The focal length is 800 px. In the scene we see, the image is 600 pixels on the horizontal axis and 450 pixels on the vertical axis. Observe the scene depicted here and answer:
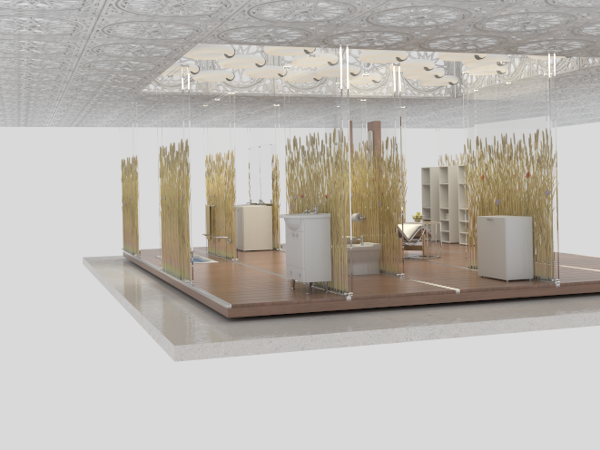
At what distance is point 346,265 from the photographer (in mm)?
8234

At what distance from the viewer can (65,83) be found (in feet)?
39.8

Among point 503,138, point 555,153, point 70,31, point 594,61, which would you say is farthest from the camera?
point 594,61

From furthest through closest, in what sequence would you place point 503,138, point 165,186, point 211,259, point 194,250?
point 194,250
point 211,259
point 165,186
point 503,138

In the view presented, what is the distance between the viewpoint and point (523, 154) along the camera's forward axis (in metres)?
9.45

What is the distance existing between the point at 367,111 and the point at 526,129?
2.10m

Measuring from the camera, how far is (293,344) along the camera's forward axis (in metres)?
6.98

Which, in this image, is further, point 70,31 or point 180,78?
point 180,78

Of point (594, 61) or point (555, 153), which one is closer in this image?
point (555, 153)

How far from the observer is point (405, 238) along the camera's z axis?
12170 millimetres

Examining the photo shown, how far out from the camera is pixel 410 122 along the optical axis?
2152 centimetres

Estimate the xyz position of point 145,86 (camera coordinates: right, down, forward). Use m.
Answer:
(-2.48, -2.22, 12.78)

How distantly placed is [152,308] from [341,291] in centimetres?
211

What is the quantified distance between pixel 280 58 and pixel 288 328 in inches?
323

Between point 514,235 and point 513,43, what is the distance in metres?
2.33

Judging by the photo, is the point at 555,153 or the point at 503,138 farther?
the point at 503,138

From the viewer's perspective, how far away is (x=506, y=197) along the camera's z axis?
9817 millimetres

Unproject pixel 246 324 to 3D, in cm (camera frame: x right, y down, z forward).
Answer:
(-51, 94, 762)

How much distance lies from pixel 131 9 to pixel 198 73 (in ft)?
19.9

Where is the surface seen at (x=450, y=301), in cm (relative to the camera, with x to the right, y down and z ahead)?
(158, 80, 854)

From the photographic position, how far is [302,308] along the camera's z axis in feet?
26.2

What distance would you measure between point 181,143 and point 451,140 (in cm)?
770

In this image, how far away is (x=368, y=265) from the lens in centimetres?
1029
